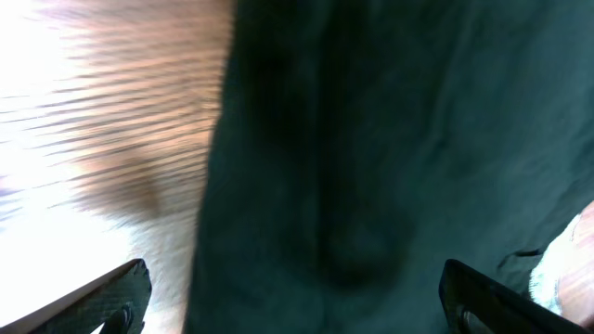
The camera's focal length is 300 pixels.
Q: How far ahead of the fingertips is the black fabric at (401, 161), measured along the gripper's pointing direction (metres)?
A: 0.064
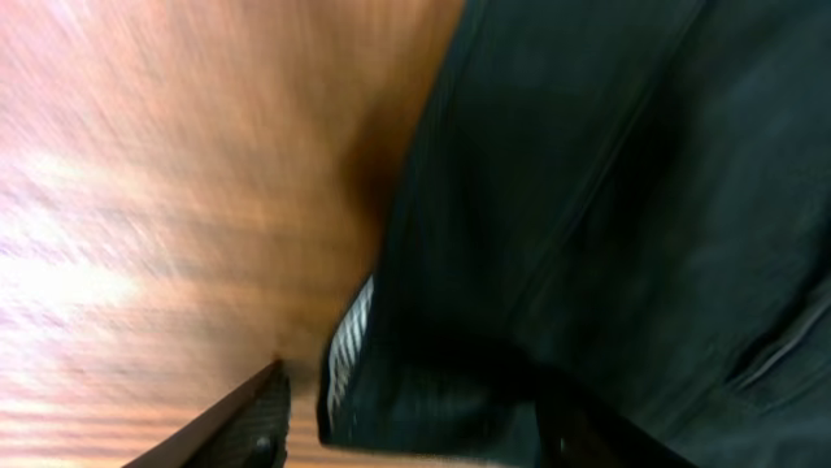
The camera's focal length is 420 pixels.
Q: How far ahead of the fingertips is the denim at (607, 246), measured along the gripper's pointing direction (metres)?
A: 0.023
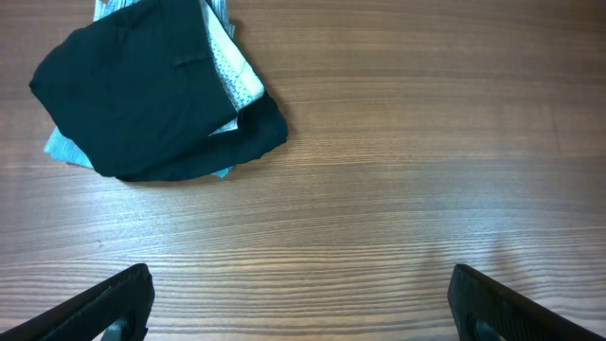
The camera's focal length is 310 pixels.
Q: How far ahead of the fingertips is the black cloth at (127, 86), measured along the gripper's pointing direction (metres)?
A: 0.296
